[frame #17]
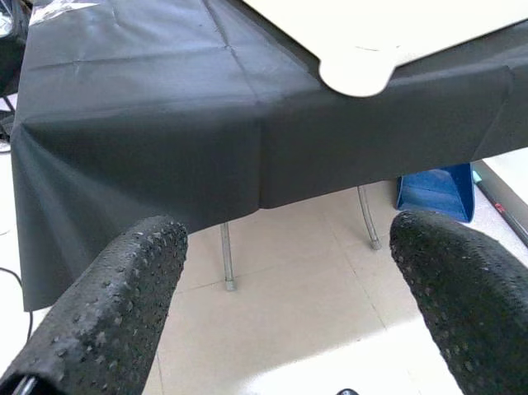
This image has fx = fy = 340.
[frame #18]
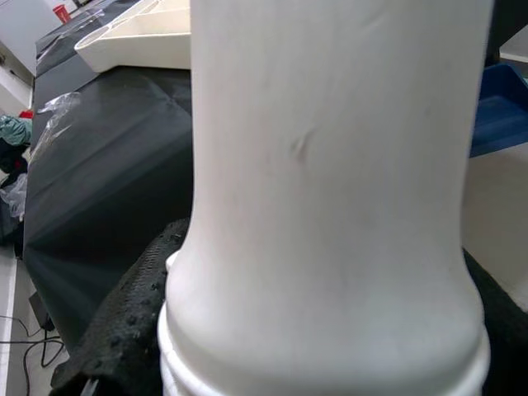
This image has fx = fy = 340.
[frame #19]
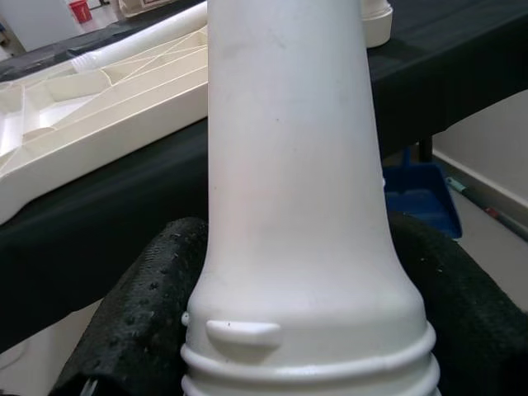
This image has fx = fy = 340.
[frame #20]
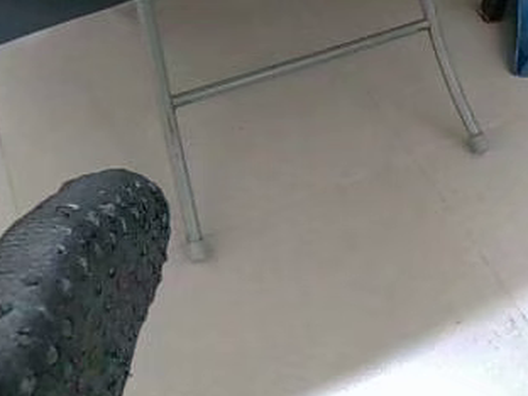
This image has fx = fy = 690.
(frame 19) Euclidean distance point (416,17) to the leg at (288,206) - 18.4 in.
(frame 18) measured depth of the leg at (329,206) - 2.2 in.
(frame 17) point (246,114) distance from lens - 9.4 in.
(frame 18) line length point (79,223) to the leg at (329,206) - 9.0 in.
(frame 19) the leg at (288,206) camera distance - 2.4 in.
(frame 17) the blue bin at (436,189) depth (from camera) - 43.1 in.
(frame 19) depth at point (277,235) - 2.4 in.
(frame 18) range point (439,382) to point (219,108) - 2.5 in.
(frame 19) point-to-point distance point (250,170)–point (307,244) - 0.7 in.
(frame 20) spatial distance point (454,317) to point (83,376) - 33.7 in.
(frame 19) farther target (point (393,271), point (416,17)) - Point (416,17).
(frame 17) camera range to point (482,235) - 3.1 in.
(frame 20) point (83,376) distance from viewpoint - 2.9 in.
